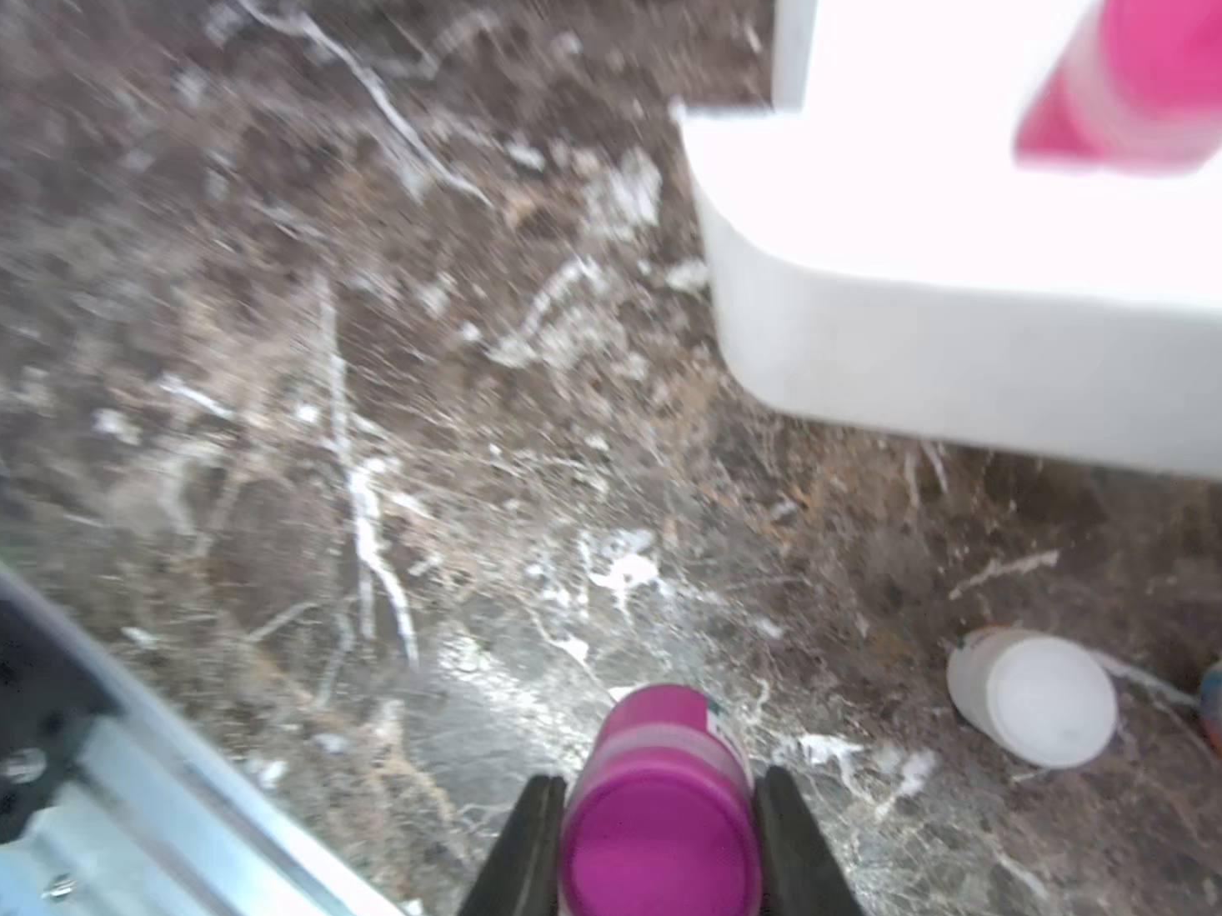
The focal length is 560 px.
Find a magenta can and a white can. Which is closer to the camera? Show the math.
Magenta can: pixel (658, 835), depth ~ 8.8 cm
White can: pixel (1030, 689), depth ~ 15.6 cm
Comparison: 8.8 < 15.6
Closer to the camera: magenta can
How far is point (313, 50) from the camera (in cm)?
27.5
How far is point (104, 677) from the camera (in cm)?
25.1
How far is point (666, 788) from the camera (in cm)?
8.8
